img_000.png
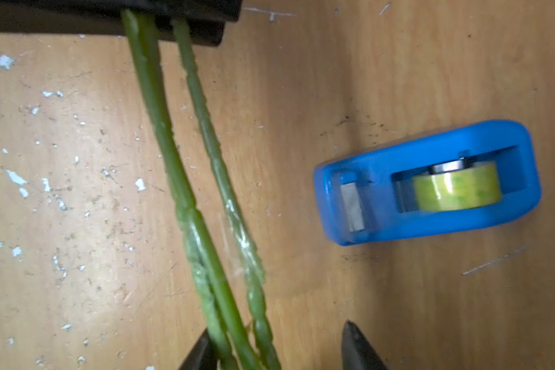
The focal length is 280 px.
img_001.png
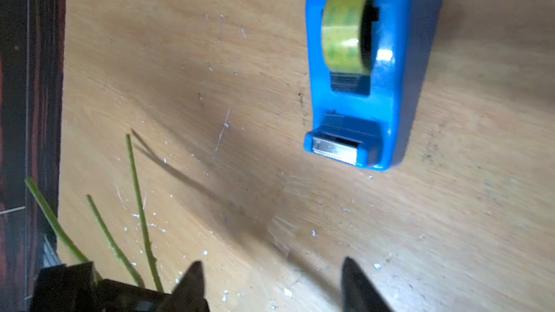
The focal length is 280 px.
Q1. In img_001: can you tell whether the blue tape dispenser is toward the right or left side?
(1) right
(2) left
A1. 1

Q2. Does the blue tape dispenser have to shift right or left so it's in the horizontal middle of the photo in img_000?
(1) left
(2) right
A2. 1

